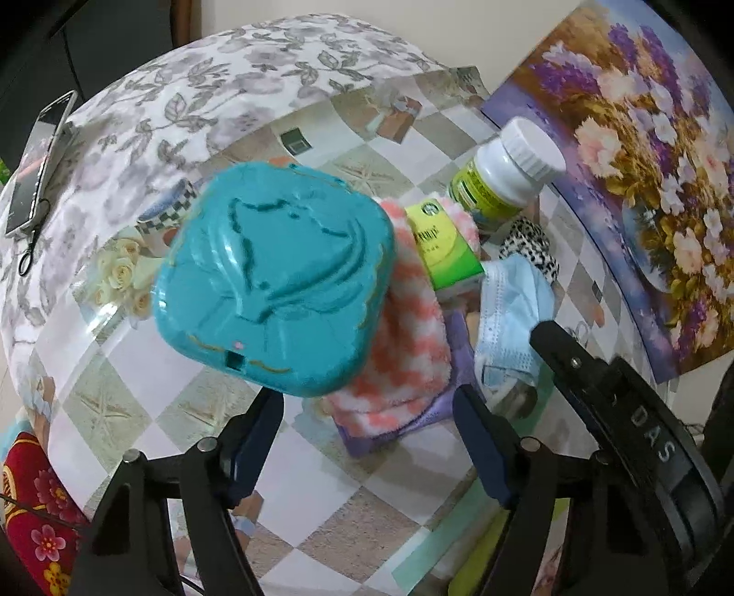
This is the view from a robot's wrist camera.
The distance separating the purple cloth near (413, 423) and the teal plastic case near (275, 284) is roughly 12.1 cm.
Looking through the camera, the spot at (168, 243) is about 15.3 cm away.
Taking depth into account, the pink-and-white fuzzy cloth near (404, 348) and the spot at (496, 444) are 7.2 cm apart.
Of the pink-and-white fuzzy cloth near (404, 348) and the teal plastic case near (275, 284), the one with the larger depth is the pink-and-white fuzzy cloth.
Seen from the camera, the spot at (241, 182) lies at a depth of 9.0 cm.
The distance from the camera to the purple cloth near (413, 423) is 15.9 cm.
